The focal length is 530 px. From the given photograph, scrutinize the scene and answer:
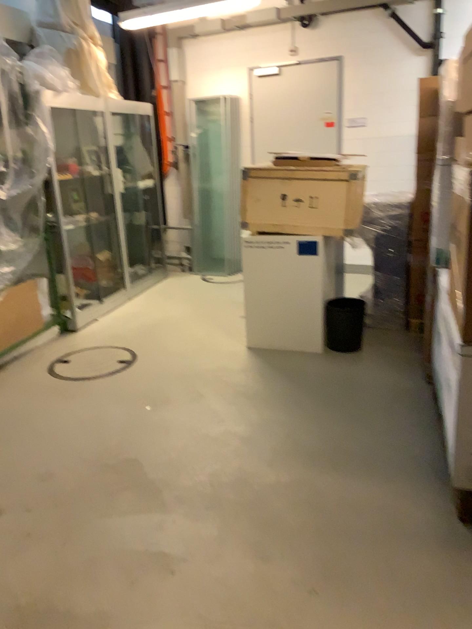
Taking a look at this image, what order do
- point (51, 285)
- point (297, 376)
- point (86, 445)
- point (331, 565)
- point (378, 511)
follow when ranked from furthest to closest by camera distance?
point (51, 285), point (297, 376), point (86, 445), point (378, 511), point (331, 565)

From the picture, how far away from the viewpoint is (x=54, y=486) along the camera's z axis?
2.51m

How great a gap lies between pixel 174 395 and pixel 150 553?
137 cm

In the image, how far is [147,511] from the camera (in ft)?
7.53

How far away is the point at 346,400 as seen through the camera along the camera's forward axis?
3180mm

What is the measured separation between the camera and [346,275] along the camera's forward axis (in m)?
4.56

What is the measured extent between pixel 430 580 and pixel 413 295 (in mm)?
2584

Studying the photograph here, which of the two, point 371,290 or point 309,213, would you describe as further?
point 371,290

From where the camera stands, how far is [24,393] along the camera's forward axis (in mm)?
3500

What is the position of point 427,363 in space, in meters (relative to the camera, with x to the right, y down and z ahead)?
(1.13, 0.33, 3.07)

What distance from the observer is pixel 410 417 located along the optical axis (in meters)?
2.94

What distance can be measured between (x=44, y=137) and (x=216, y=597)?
373cm

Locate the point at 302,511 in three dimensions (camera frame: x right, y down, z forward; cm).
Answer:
(29, 87, 224)

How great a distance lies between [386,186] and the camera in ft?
13.4

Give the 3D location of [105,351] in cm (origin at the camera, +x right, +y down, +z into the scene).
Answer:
(-101, 34, 412)

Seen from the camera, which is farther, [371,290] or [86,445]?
[371,290]

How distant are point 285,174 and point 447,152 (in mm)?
1129

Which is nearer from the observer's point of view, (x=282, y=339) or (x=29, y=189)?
(x=282, y=339)

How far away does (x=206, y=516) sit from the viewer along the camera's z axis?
7.33ft

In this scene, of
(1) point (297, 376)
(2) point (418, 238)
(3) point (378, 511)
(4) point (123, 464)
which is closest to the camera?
(3) point (378, 511)

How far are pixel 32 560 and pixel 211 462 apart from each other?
2.97ft

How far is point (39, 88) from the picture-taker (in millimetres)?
4133

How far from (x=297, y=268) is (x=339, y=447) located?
152cm
